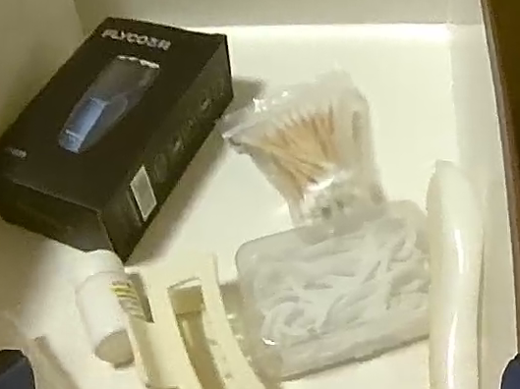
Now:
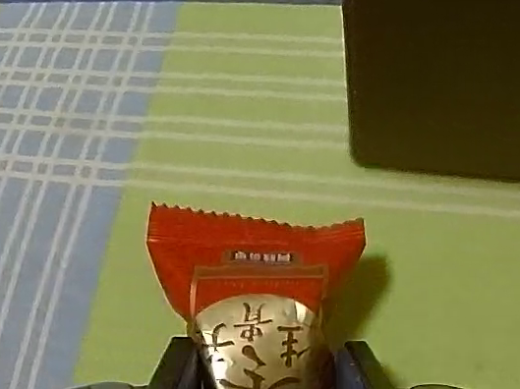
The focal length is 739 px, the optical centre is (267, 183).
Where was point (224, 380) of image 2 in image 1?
out of view
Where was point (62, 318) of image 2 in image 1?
out of view
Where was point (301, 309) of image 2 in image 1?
out of view
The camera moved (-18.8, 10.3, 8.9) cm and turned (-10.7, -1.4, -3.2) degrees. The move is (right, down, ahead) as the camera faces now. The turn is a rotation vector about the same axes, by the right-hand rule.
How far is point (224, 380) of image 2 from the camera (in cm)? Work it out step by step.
Match in image 1: out of view, so can't triangulate
Depth ≈ 13.5 cm
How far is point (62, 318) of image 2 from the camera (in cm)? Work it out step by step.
Match in image 1: out of view, so can't triangulate
Depth ≈ 19.3 cm
